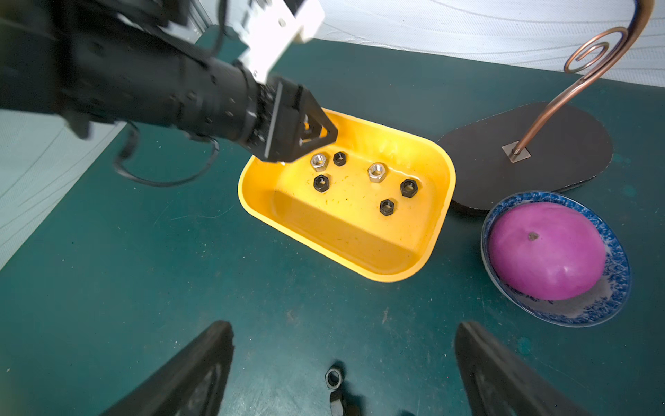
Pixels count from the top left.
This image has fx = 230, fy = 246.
TCP lateral offset to the blue-patterned dish at (593, 310): 8.6 in right
depth of the blue-patterned dish at (593, 310): 7.9 in
measured fingertip distance to the storage box at (345, 231): 8.7 in
the pink ball at (546, 249) ahead of fingertips along the gripper's axis: 4.0 in
